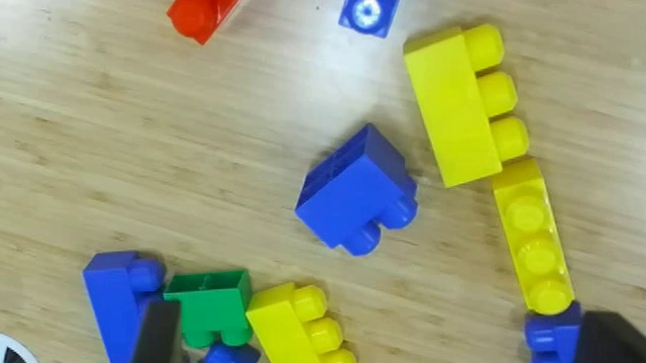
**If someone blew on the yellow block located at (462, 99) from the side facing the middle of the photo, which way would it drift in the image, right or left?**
Right.

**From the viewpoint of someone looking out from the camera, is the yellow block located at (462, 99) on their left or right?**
Right.

